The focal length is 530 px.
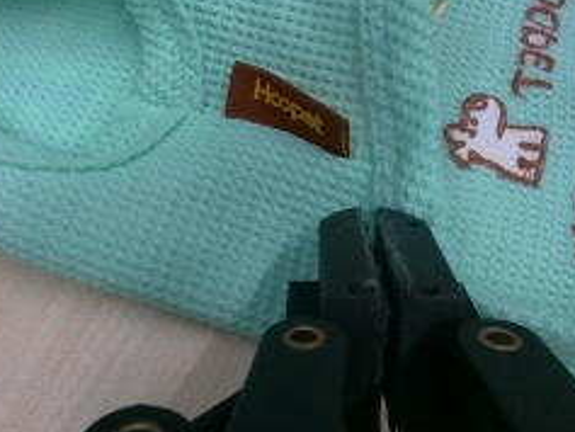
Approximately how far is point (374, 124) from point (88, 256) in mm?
56

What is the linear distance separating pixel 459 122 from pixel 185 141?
57mm

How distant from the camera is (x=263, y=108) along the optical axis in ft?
0.335

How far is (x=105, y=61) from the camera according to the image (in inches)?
4.34

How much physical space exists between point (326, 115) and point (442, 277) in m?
0.039

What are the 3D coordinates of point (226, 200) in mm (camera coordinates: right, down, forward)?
(-11, -3, 96)

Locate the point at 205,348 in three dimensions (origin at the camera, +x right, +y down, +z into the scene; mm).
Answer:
(-15, 25, 101)

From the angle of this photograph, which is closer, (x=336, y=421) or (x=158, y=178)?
(x=336, y=421)

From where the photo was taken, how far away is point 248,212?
96 millimetres

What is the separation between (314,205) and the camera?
0.096 m

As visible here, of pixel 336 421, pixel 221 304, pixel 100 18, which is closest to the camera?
pixel 336 421

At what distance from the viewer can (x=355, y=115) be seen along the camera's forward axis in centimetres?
9.9

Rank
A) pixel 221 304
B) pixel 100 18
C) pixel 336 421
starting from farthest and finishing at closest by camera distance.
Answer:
pixel 100 18, pixel 221 304, pixel 336 421

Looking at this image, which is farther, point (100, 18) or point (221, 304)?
point (100, 18)

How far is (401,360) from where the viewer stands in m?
0.074

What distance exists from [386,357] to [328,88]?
51 mm

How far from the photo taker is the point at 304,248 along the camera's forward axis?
0.095m

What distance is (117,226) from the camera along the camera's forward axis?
0.095 metres

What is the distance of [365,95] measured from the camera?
98mm

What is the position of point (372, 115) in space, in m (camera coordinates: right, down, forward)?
(0.016, -0.019, 0.097)

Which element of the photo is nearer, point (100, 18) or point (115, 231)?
point (115, 231)

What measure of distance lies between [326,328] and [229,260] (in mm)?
29

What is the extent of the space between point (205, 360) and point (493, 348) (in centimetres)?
5.8
